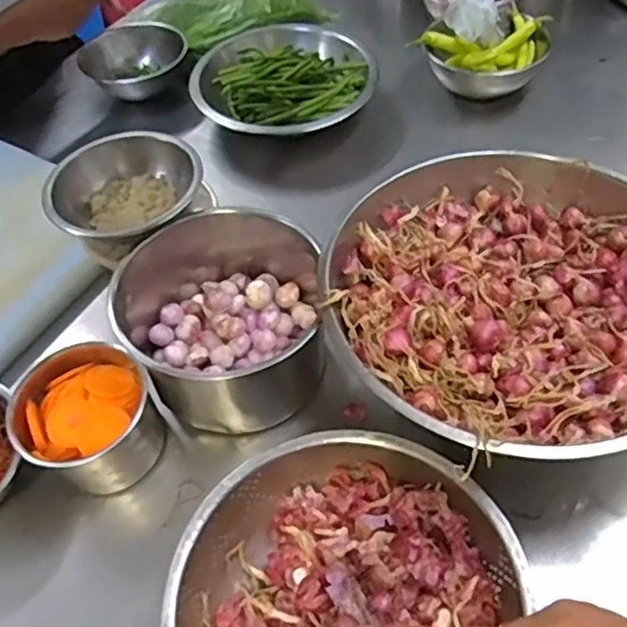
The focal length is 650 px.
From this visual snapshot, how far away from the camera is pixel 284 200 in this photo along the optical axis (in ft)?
2.768

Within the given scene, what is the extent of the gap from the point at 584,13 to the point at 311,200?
2.296 ft

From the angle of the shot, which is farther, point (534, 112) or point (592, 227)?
point (534, 112)

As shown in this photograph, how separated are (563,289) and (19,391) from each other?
0.499 m

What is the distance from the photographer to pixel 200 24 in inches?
39.50

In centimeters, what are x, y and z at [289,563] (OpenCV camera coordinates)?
(-1.9, 19.8, 51.6)

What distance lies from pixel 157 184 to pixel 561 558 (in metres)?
0.541

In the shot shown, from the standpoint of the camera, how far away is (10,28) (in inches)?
34.50

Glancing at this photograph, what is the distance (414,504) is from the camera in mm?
519

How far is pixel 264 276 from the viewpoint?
68.8 centimetres

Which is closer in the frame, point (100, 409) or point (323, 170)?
point (100, 409)

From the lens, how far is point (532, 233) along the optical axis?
0.652 meters

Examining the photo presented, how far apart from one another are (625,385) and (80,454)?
1.510 feet

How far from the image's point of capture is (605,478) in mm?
572

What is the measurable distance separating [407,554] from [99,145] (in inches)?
19.25

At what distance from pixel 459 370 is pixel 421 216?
203 millimetres

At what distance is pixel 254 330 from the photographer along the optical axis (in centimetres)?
65.2

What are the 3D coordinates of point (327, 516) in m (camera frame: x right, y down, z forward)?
(0.011, 0.165, 0.530)

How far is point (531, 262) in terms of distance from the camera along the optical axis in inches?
24.48

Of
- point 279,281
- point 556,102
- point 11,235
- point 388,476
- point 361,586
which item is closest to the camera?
point 361,586

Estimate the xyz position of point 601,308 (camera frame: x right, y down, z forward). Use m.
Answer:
(0.258, -0.005, 0.584)

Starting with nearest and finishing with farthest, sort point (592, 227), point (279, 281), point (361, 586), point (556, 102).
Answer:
point (361, 586) < point (592, 227) < point (279, 281) < point (556, 102)

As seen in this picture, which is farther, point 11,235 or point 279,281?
point 11,235
